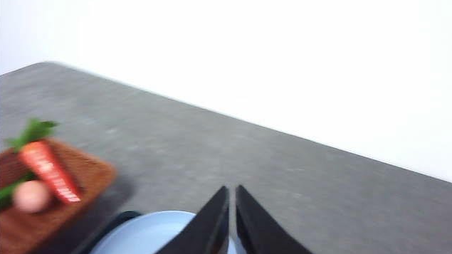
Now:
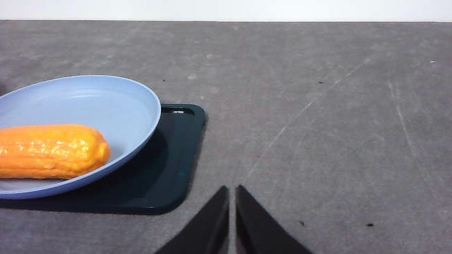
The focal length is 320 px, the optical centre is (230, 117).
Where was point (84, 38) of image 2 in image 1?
[197, 136]
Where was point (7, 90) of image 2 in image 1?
[133, 191]
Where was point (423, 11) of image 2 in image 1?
out of view
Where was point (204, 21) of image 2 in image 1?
[302, 138]
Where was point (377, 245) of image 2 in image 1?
out of view
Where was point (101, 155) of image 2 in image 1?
out of view
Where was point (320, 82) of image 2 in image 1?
out of view
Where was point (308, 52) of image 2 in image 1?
[394, 222]
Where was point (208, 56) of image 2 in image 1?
[296, 196]
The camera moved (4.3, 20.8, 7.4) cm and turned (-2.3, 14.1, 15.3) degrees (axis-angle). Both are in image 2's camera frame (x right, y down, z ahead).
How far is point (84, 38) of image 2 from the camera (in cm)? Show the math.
Match in image 1: (197, 136)
Lens distortion: small
Without the rotation = (197, 136) rotated by (2.3, -14.1, -15.3) degrees = (120, 143)
Disparity in y = 143 - 38 = 105 px
Pixels from centre = 143 - 117 = 26 px
Depth = (focal length * move down - pixels from centre * move ahead) / disparity = (320 * 20.8 - 26 * 7.4) / 105 = (6656 - 192.4) / 105 = 6463.6 / 105 = 61.6 cm
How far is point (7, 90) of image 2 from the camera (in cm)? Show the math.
Match in image 1: (133, 191)
Lens distortion: small
Without the rotation = (133, 191) rotated by (2.3, -14.1, -15.3) degrees = (66, 221)
Disparity in y = 221 - 90 = 131 px
Pixels from centre = 221 - 117 = 104 px
Depth = (focal length * move down - pixels from centre * move ahead) / disparity = (320 * 20.8 - 104 * 7.4) / 131 = (6656 - 769.6) / 131 = 5886.4 / 131 = 44.9 cm
